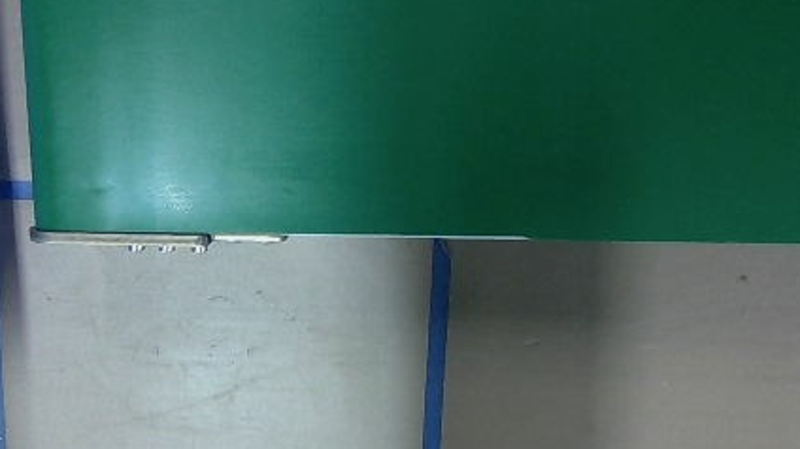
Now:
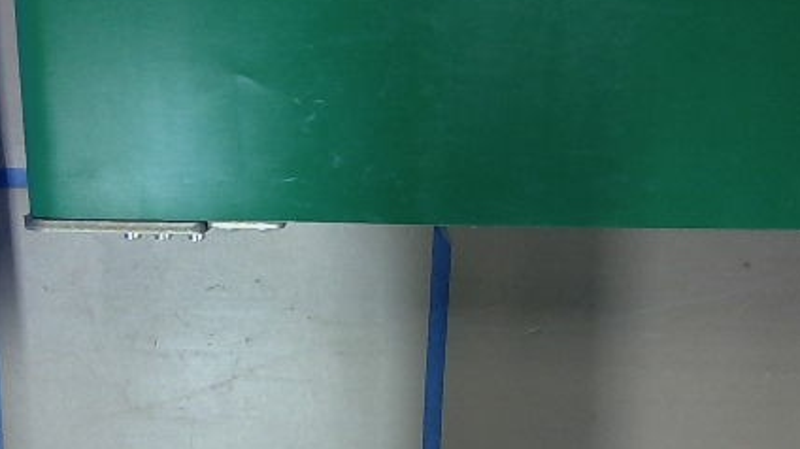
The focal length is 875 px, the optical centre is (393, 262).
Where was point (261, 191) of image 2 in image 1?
[263, 204]
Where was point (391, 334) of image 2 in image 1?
[391, 345]
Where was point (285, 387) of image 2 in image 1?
[286, 398]
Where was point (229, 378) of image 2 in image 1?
[230, 388]
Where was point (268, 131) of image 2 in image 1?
[270, 145]
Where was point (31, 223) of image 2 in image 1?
[35, 235]
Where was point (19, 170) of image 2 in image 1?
[25, 182]
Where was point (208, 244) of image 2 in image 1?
[211, 256]
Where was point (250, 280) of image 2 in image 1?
[251, 291]
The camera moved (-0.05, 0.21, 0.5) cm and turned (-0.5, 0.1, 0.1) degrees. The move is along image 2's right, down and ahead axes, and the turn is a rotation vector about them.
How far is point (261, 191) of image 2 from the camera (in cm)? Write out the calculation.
In image 1: (263, 204)
Lens distortion: small
With the camera's turn undone = (263, 204) rotated by (0.5, -0.1, -0.1) degrees = (261, 197)
Shift in y = 197 - 191 = 6 px, too small to triangulate
Estimated depth: about 37.9 cm
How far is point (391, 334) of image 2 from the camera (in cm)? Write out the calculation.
In image 1: (391, 345)
Lens distortion: small
With the camera's turn undone = (391, 345) rotated by (0.5, -0.1, -0.1) degrees = (390, 337)
Shift in y = 337 - 334 = 3 px, too small to triangulate
Estimated depth: about 46.5 cm
